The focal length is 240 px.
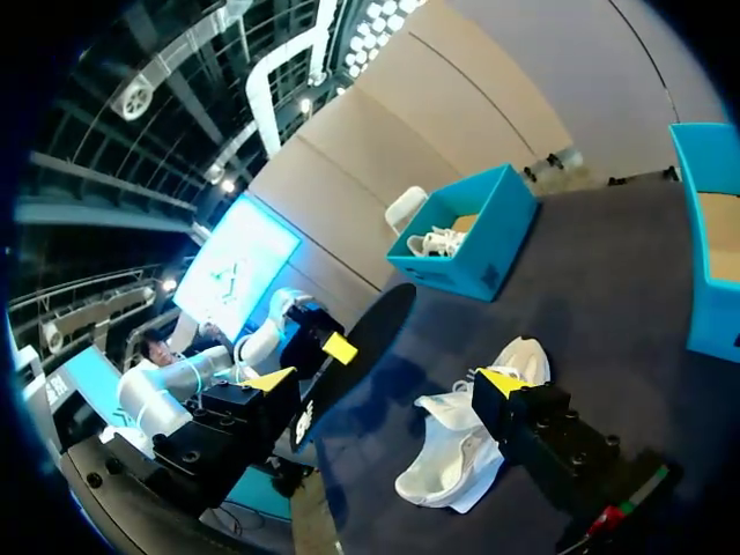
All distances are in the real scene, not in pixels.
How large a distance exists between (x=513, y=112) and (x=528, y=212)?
1808mm

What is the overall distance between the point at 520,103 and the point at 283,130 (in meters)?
5.07

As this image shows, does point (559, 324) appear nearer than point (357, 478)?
Yes

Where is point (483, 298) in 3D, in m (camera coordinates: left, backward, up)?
(-0.208, -0.493, -0.031)

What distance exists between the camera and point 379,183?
2.06 meters

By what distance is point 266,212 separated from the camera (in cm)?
167.0

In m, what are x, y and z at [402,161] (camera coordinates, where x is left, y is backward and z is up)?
(-0.154, -2.088, 1.159)

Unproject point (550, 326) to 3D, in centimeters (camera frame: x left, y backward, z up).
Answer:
(-27.0, -33.1, -7.0)

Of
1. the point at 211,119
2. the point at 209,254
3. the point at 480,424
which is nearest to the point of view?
the point at 480,424

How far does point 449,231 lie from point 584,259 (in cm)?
34.1

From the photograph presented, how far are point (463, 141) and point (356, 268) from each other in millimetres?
1621

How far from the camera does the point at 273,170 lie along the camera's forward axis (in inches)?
68.77

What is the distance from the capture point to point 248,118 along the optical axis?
12.857ft

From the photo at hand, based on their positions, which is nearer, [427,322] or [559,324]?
[559,324]

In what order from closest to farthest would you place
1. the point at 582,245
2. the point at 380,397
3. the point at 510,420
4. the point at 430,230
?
the point at 510,420 → the point at 582,245 → the point at 380,397 → the point at 430,230

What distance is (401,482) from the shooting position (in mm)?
233

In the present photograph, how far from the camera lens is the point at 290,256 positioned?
178.4 cm

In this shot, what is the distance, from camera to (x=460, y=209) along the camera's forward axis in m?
0.79

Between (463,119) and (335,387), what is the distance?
2375 millimetres

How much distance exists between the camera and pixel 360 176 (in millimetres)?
1989

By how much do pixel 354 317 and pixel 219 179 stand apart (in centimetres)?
486.4

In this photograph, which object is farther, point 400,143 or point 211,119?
point 211,119

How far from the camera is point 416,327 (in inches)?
25.77
